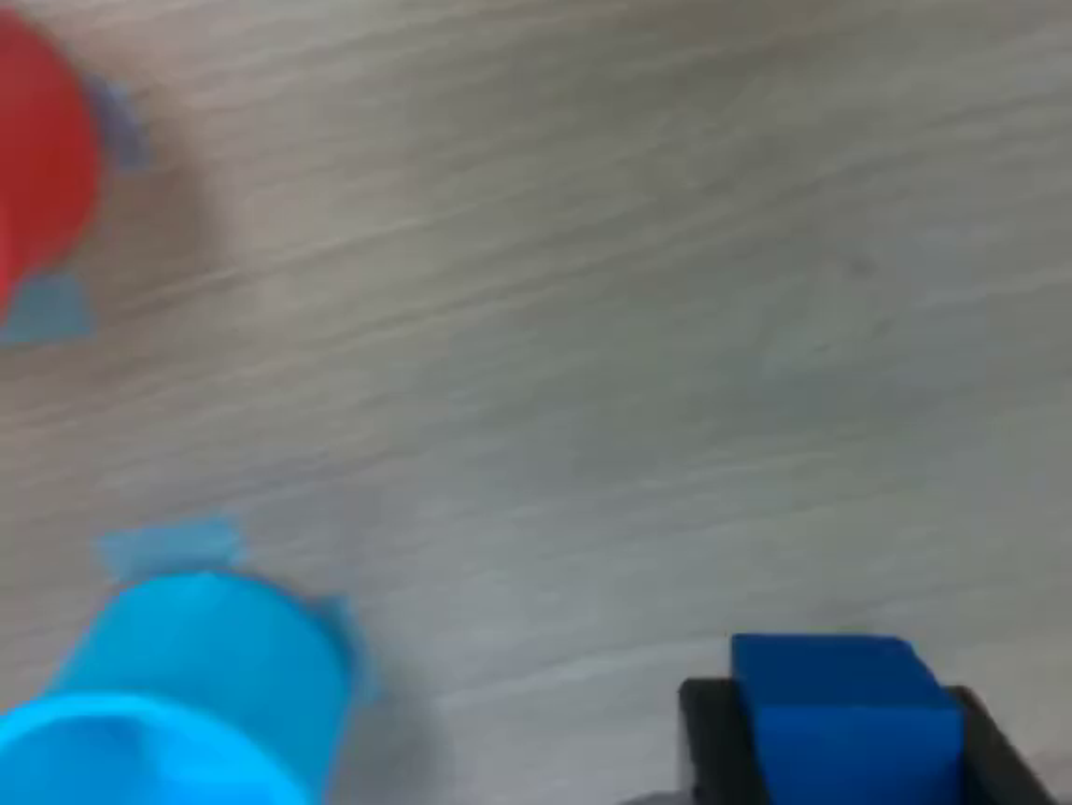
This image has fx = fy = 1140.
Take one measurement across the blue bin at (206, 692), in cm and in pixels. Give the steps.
Actual size ≈ 9.0 cm
Edges: (51, 688), (350, 688)
Size in the image = 350 - 51 = 299 px
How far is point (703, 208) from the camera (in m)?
0.31
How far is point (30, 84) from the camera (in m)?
0.27
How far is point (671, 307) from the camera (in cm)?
32.1
